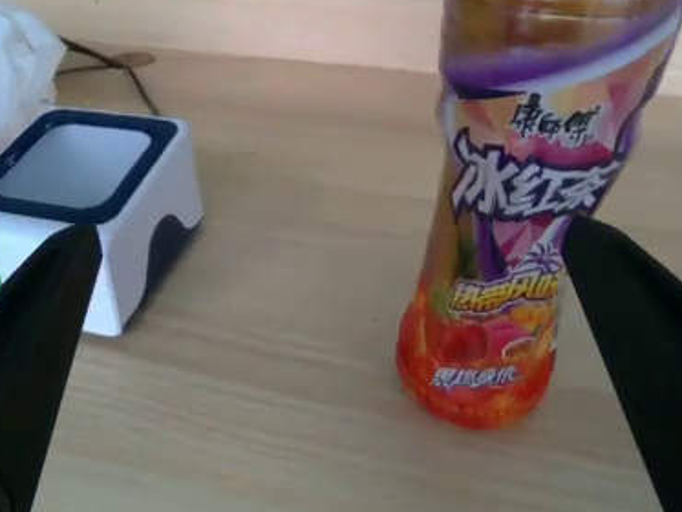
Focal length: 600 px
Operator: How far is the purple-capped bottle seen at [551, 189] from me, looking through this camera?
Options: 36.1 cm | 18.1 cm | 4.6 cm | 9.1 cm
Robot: 18.1 cm
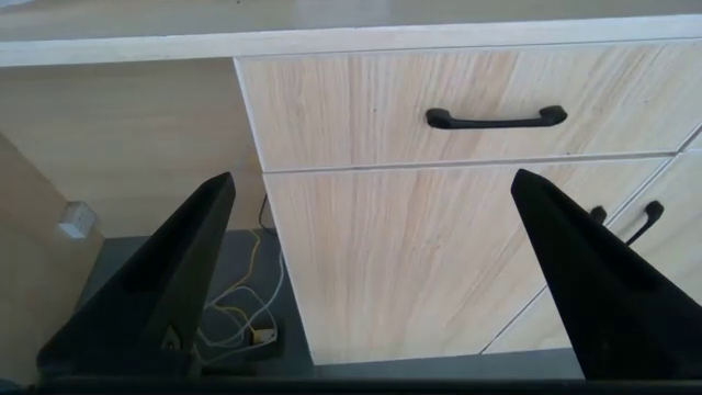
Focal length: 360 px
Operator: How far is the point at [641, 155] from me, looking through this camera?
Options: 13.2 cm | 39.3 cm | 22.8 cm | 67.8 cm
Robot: 39.3 cm
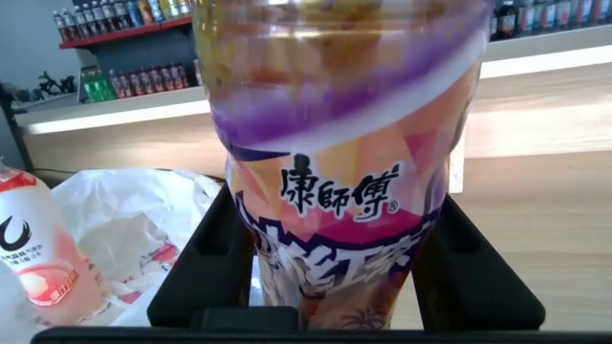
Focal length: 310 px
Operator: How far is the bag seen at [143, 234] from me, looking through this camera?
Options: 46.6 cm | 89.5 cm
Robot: 46.6 cm
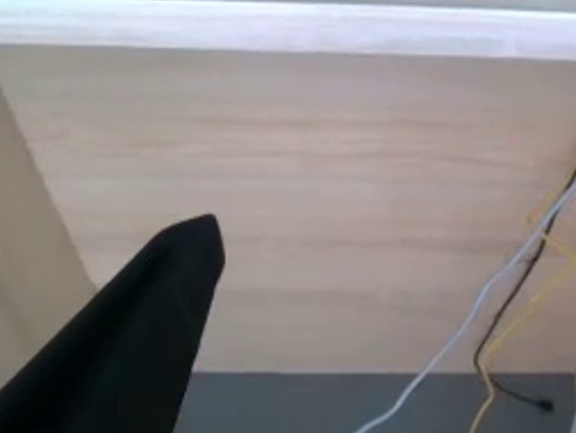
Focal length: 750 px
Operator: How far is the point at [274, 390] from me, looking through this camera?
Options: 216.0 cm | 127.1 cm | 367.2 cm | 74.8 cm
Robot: 127.1 cm
